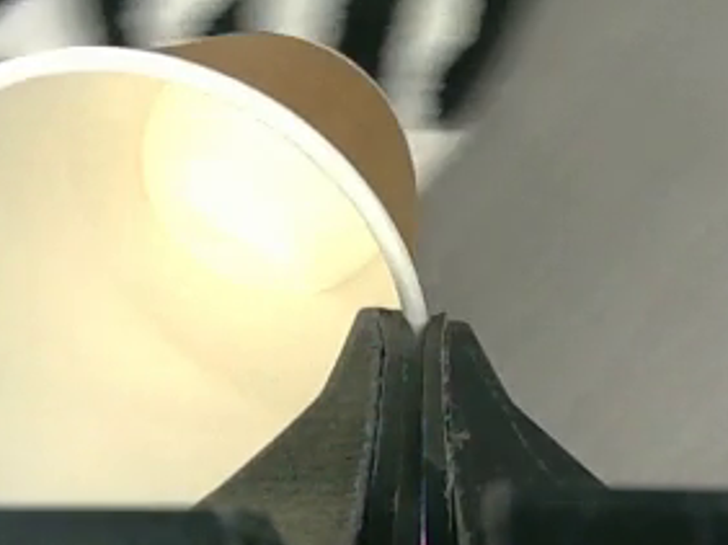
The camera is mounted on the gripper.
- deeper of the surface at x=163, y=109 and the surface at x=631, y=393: the surface at x=631, y=393
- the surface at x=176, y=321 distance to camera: 0.210 metres
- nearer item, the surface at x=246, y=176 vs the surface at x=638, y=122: the surface at x=246, y=176
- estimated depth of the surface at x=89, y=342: 0.196 metres
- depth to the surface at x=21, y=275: 0.186 metres
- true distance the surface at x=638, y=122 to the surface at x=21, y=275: 0.318 metres
